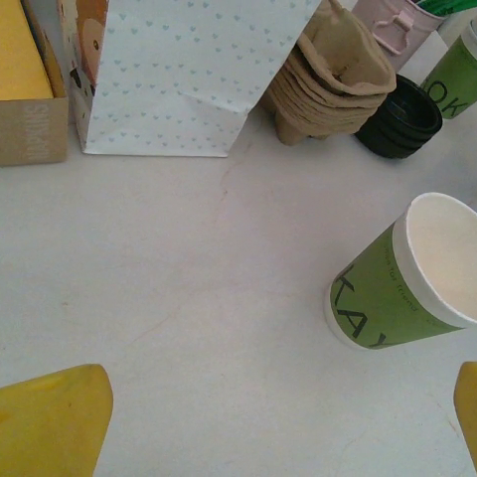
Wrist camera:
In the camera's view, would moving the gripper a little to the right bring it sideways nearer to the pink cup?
yes
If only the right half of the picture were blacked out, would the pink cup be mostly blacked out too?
yes
